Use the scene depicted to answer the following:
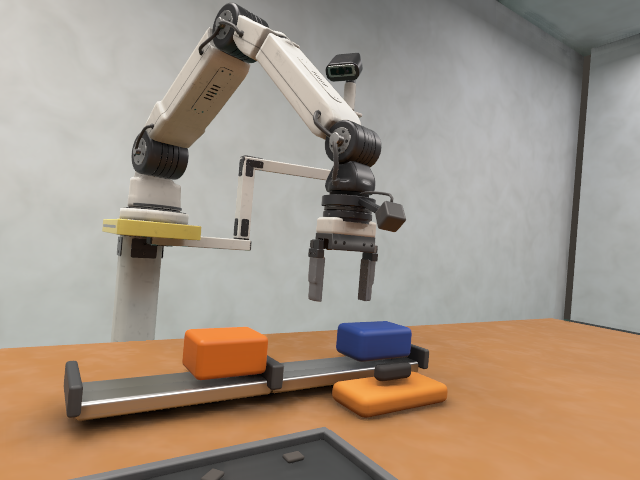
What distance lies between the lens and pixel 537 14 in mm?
5794

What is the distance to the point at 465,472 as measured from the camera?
0.335 m

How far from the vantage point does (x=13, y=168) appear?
110.83 inches

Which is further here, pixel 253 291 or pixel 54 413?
pixel 253 291

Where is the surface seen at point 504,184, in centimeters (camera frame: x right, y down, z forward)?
(255.9, -77.0, 581.4)

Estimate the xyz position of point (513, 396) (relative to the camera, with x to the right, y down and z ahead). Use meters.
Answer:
(0.245, 0.198, 0.531)

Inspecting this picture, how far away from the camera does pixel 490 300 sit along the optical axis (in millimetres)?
5742

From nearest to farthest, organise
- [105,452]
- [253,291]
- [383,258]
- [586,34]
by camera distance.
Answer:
[105,452]
[253,291]
[383,258]
[586,34]

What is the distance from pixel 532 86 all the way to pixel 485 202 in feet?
6.566

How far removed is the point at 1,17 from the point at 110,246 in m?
1.644

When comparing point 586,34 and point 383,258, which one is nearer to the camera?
point 383,258

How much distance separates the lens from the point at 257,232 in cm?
380.7

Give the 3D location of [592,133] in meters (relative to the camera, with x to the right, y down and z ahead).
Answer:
(4.214, -1.647, 6.482)

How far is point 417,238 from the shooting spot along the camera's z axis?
492.7 cm

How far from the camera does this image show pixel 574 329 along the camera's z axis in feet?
3.658

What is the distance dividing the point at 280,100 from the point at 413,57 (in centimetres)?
186.5

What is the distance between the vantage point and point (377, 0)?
4.461 meters

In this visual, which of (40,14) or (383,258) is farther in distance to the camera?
(383,258)

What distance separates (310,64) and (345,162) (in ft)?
0.673

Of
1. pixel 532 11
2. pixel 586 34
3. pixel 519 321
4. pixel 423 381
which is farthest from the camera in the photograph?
pixel 586 34

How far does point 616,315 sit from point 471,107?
3.691 m

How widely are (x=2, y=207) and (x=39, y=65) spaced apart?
1.001m

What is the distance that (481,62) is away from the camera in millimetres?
5441
